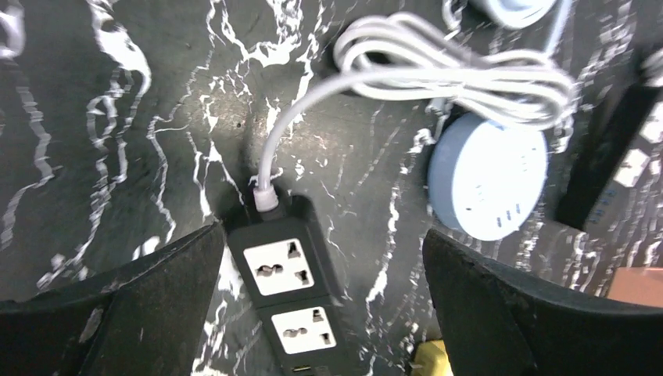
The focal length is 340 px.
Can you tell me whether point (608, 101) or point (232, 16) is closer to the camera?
point (232, 16)
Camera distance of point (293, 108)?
approx. 205 mm
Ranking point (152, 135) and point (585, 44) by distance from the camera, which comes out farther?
point (585, 44)
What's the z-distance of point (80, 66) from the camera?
approx. 168 mm
